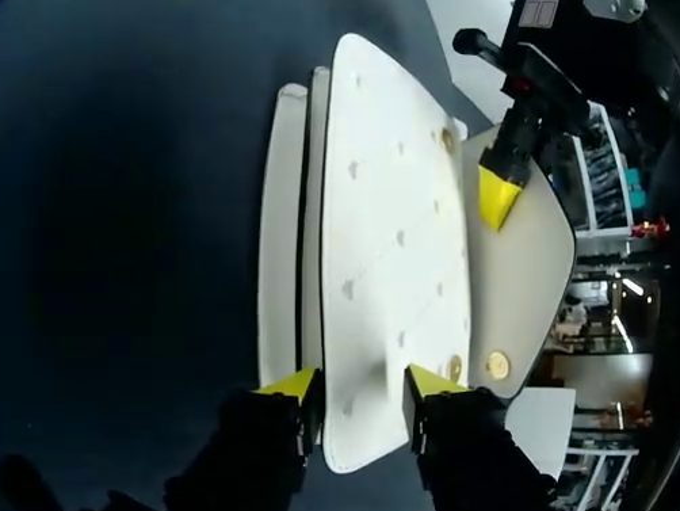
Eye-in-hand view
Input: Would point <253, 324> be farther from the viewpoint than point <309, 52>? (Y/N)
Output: N.
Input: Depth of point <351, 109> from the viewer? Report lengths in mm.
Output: About 122 millimetres.
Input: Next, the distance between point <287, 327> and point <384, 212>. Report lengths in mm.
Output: About 74 millimetres.
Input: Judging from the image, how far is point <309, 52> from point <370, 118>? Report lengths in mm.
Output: About 93 millimetres.
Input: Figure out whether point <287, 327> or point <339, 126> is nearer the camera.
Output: Point <339, 126>.
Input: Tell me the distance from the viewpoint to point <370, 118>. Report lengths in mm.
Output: About 132 millimetres.
